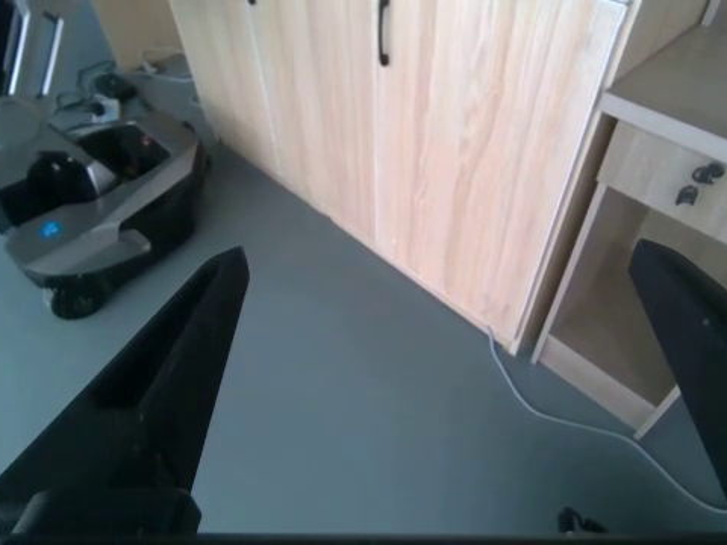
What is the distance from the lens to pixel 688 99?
2.124ft

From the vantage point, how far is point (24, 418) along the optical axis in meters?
1.07

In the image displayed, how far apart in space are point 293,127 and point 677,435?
110.2 centimetres

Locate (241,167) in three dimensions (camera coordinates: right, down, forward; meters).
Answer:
(-0.373, -0.316, 1.568)

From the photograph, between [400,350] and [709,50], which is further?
[400,350]

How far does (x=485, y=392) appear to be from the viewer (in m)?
1.07

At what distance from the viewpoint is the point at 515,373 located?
1.09 meters

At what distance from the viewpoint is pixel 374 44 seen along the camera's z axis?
91.0 centimetres

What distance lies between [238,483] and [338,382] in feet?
0.92

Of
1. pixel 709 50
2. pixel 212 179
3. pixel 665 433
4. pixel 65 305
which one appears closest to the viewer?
pixel 709 50

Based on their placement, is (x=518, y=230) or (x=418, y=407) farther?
(x=418, y=407)

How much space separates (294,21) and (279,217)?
536 millimetres

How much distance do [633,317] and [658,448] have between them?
271mm

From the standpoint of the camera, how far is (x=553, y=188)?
79.4 cm

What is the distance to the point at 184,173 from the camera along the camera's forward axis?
1.26 m

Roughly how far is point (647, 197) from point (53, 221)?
3.884 ft

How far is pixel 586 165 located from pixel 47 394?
1164 mm

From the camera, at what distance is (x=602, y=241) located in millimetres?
906

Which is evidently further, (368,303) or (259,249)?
(259,249)

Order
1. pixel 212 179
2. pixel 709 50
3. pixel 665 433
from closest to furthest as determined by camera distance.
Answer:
pixel 709 50, pixel 665 433, pixel 212 179

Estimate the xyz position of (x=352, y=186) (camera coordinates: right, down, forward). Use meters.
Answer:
(-0.026, -0.197, 1.198)

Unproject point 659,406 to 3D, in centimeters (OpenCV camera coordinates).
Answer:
(56.4, 25.7, 91.3)

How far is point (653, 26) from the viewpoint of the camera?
0.66m
